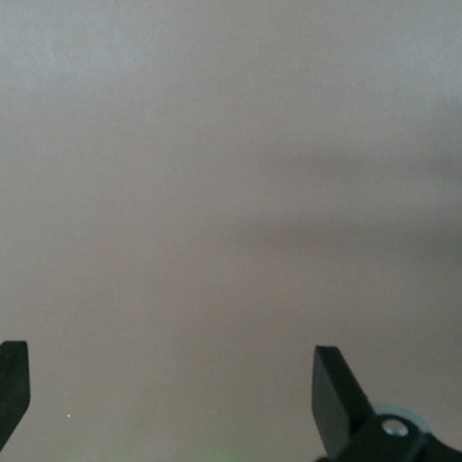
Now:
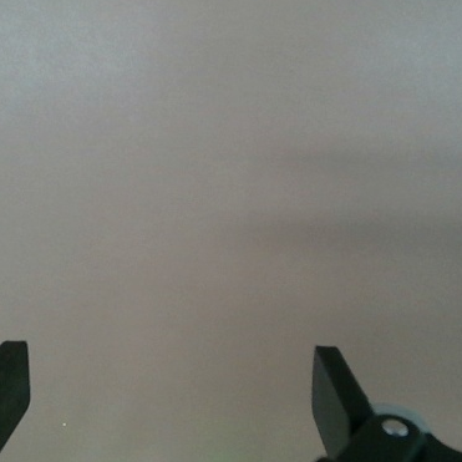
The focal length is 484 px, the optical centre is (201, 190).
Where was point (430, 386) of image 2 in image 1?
[433, 387]
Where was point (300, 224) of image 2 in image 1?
[311, 223]
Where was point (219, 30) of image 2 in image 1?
[237, 27]
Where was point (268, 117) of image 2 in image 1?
[282, 116]
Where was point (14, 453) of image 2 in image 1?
[18, 442]
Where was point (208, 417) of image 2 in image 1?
[212, 412]
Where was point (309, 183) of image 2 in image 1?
[321, 182]
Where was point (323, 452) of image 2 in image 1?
on the gripper
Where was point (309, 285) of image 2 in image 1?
[317, 284]
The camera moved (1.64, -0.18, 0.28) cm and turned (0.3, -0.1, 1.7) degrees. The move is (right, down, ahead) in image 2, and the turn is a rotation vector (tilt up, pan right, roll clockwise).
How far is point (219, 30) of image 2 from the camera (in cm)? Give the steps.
Match in image 1: (237, 27)
Lens distortion: small
Without the rotation = (237, 27) rotated by (-0.3, 0.1, -1.7) degrees = (233, 29)
Parallax in x = 233 − 219 = 14 px
Pixels from centre = 233 − 201 = 32 px
Depth = (focal length × move right − pixels from centre × move ahead) / parallax = (484 × 1.64 − 32 × 0.28) / 14 = (793.76 − 8.96) / 14 = 784.8 / 14 = 56.1 cm
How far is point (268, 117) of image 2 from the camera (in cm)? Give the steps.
Match in image 1: (282, 116)
Lens distortion: small
Without the rotation = (282, 116) rotated by (-0.3, 0.1, -1.7) degrees = (281, 116)
Parallax in x = 281 − 268 = 13 px
Pixels from centre = 281 − 201 = 80 px
Depth = (focal length × move right − pixels from centre × move ahead) / parallax = (484 × 1.64 − 80 × 0.28) / 13 = (793.76 − 22.4) / 13 = 771.36 / 13 = 59.3 cm
